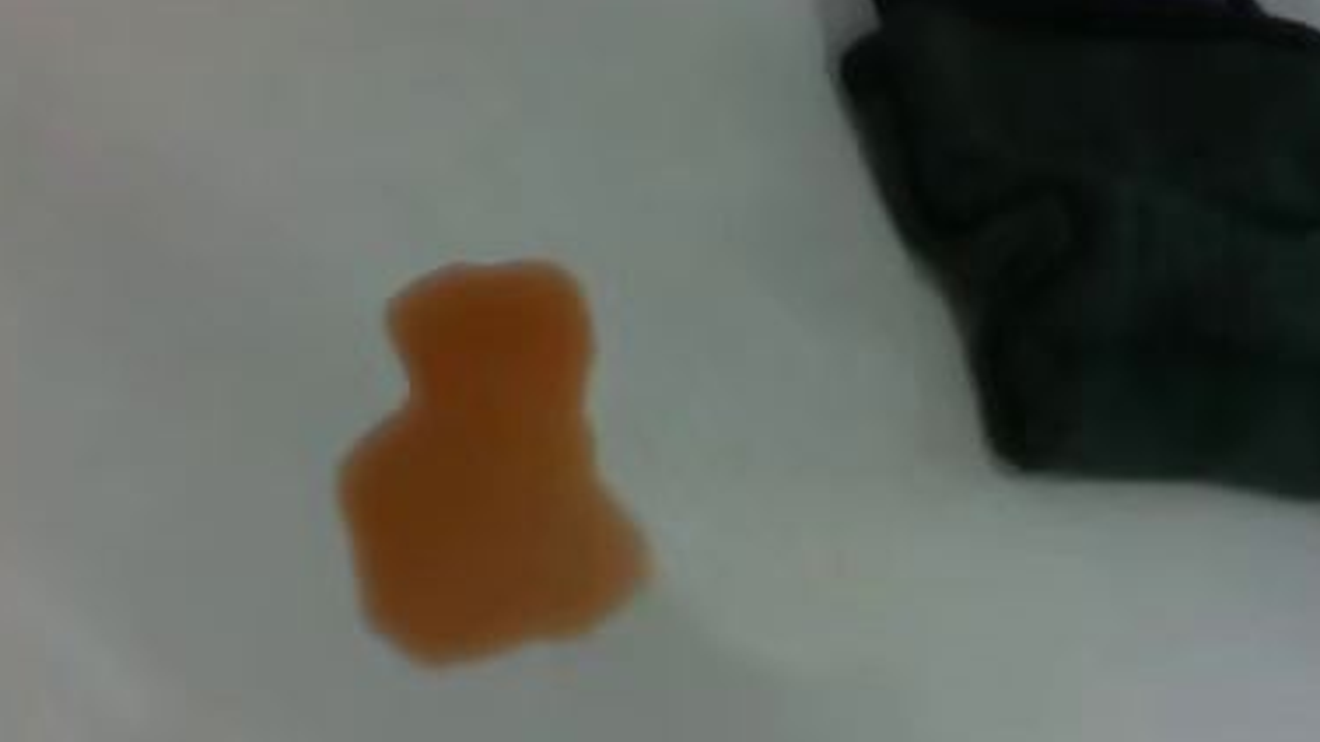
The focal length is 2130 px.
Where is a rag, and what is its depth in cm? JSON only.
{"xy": [1209, 239], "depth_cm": 32.3}
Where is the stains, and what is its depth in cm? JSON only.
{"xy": [491, 474], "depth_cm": 29.1}
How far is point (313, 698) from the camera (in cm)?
26.9
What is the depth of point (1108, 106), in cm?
34.5
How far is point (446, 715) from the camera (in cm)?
27.6
